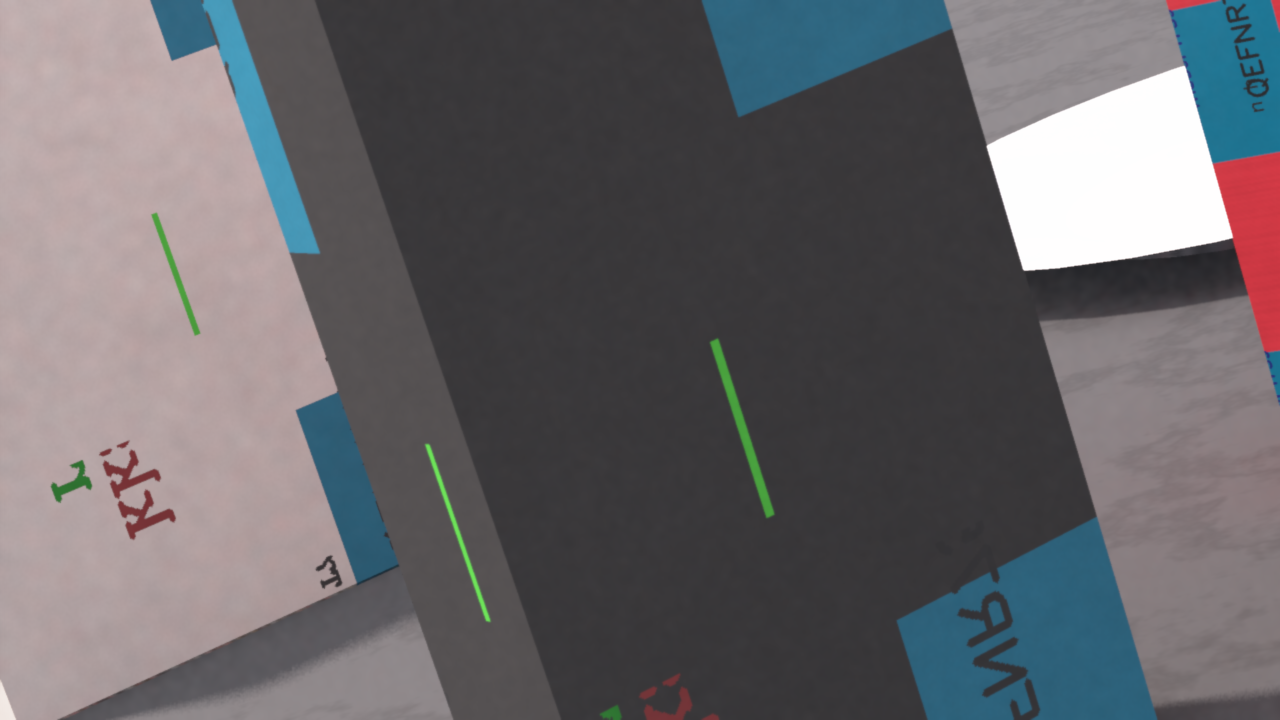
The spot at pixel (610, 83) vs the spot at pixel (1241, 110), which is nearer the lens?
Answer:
the spot at pixel (610, 83)
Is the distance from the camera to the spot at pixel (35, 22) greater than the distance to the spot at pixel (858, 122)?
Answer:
yes
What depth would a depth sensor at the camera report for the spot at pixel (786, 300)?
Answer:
17.7 in
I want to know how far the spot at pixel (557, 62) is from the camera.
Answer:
16.9 in
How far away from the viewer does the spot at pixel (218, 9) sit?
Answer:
17.4 in
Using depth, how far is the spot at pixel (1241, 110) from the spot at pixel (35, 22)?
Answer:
11.2 in
